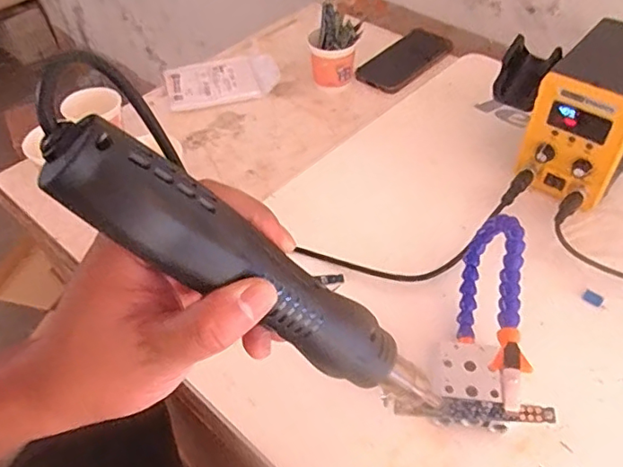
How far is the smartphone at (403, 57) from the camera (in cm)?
83.5
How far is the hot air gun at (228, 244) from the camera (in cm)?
25.1
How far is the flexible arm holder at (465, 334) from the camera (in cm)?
45.8
